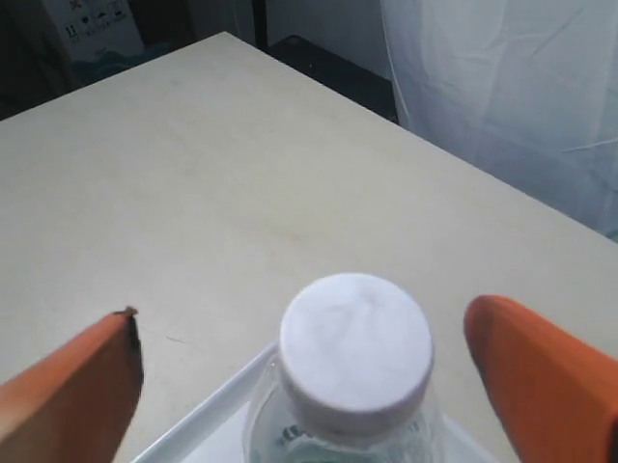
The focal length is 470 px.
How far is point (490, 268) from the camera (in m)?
0.412
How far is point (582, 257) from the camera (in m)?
0.418
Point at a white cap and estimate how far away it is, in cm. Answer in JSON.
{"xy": [357, 346], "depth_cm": 11.9}
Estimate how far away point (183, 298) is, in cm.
40.2
